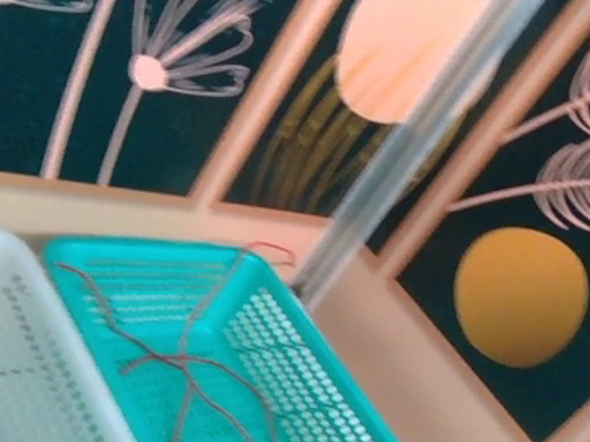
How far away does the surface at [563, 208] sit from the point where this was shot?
75 centimetres
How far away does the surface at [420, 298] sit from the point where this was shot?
88 centimetres
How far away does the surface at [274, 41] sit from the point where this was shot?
68 centimetres
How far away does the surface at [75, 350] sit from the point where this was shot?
51 centimetres
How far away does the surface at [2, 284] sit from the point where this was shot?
56 centimetres
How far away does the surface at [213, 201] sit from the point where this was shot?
80 centimetres
